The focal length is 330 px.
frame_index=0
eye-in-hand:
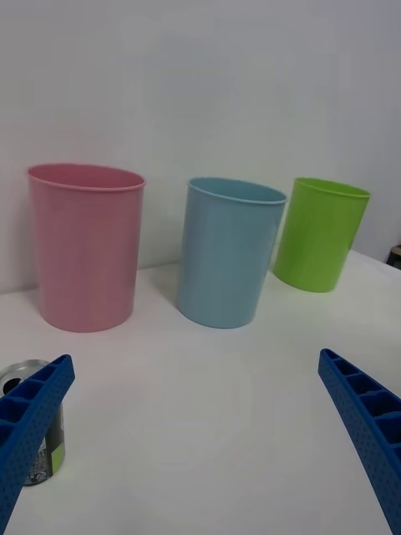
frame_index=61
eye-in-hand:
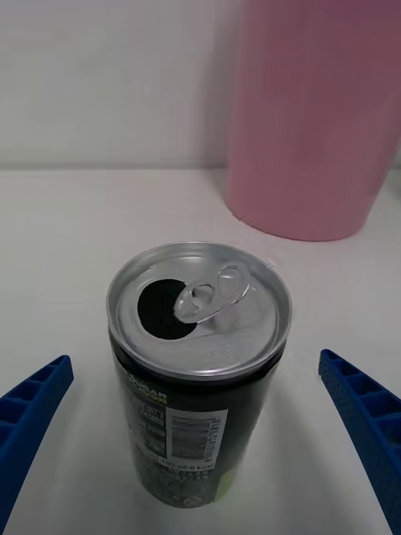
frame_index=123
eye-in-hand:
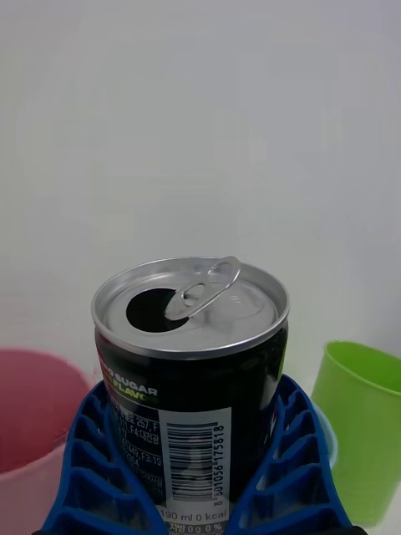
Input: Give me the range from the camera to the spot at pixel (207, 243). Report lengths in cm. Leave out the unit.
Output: 46.0
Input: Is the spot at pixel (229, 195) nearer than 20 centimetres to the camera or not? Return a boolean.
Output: false
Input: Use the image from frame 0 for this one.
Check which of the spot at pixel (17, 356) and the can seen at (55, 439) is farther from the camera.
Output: spot at pixel (17, 356)
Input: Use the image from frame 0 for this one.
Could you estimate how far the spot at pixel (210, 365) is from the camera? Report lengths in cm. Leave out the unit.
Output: 47.2
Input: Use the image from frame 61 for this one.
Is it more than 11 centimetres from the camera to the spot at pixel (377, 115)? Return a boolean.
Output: true
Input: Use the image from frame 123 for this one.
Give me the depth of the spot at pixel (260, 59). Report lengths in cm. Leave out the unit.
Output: 42.6
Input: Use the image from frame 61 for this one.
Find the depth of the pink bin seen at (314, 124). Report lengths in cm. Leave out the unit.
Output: 24.8
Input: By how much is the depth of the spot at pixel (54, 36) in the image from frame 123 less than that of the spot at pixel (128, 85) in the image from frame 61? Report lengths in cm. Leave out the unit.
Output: 5.8
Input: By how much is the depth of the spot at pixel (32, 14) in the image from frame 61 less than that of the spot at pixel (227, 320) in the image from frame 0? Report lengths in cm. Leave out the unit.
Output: 24.1
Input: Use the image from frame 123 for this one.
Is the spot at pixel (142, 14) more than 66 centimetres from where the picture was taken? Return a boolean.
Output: false
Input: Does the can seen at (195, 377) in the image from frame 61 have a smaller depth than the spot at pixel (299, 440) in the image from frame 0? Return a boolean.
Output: true
